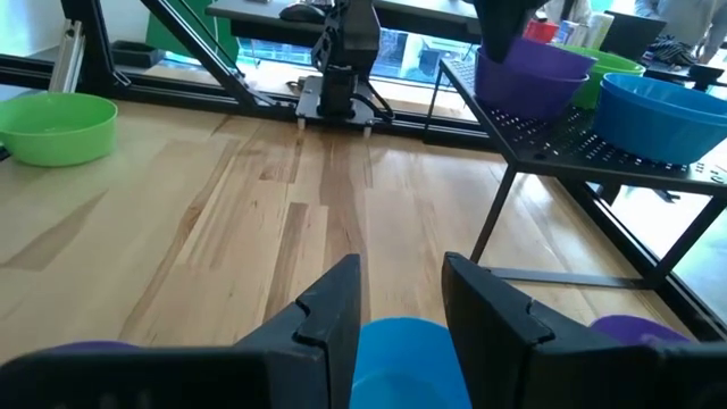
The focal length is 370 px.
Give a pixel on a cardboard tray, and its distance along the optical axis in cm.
I can't spot any cardboard tray.

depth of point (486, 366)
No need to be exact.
Roughly 8 cm from the viewpoint.

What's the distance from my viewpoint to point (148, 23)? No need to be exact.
Estimated at 288 cm.

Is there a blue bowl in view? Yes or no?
Yes.

